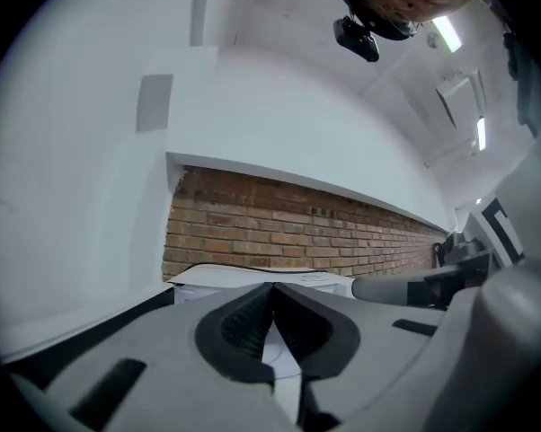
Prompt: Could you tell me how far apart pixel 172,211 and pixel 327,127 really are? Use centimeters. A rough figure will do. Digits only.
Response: 102

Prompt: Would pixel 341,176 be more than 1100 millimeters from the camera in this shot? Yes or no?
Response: no

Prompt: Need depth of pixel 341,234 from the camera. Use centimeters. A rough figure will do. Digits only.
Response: 79

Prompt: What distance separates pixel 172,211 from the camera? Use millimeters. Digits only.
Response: 543

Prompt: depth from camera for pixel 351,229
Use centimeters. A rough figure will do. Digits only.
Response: 82

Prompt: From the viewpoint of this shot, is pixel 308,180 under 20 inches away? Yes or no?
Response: no

